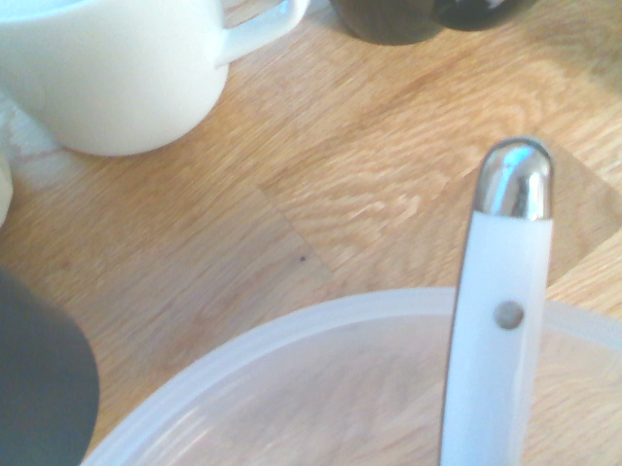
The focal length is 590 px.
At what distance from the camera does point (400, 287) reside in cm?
20.0

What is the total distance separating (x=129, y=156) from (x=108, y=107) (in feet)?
0.112

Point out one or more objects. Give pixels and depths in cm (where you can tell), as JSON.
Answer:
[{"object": "spoon", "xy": [492, 310]}, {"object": "white mug", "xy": [118, 67], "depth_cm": 18.4}]

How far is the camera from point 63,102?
195 mm

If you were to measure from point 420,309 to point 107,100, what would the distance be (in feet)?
0.403

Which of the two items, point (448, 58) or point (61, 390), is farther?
point (448, 58)

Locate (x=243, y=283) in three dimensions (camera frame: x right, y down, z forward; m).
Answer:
(-0.023, 0.018, 0.204)

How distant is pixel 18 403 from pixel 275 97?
0.145 meters

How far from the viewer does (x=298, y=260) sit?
20.7 cm

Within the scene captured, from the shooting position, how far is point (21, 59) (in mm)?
174

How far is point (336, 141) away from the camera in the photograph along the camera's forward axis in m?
0.228

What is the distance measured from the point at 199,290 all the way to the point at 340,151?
7.5 cm

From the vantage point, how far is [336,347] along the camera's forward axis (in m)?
0.185

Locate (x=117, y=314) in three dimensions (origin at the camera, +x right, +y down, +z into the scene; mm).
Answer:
(-66, 28, 203)

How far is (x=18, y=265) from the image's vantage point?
0.700ft

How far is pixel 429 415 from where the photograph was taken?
178 mm
